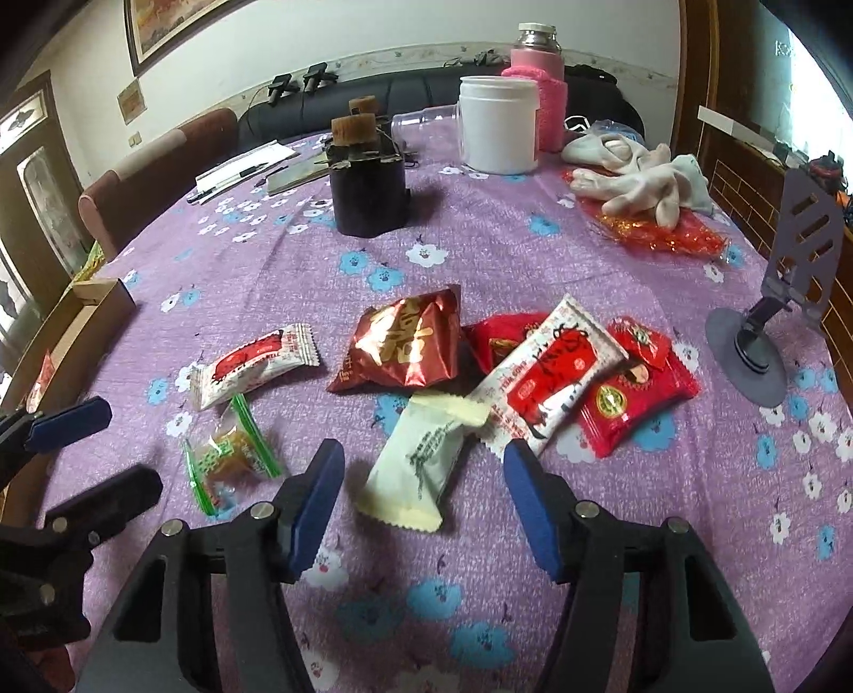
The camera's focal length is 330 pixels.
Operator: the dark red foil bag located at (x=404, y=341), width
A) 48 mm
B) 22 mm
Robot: A) 48 mm
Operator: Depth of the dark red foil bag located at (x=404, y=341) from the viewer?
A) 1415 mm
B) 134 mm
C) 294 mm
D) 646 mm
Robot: B) 134 mm
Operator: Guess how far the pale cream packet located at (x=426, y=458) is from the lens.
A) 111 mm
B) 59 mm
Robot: A) 111 mm
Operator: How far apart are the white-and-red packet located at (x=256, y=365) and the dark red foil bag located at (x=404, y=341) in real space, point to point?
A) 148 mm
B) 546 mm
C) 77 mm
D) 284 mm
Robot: C) 77 mm
